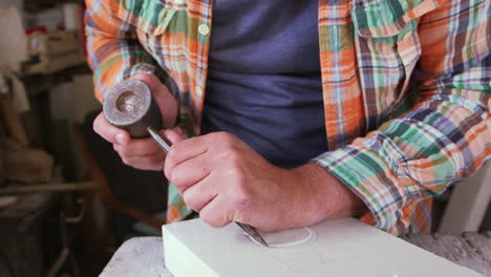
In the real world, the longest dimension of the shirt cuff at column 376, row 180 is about 4.7 inches.
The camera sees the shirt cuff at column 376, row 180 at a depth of 27.9 inches.
